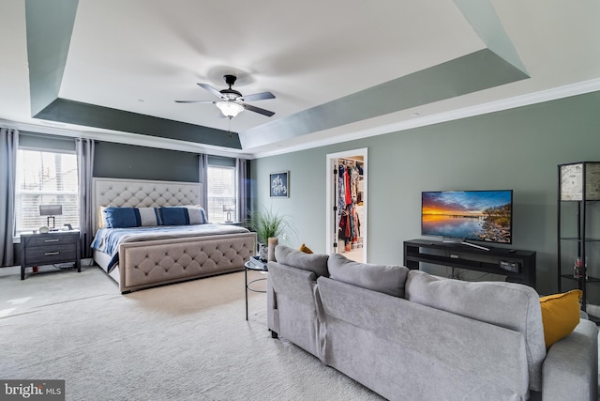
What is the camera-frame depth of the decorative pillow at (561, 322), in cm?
135.3
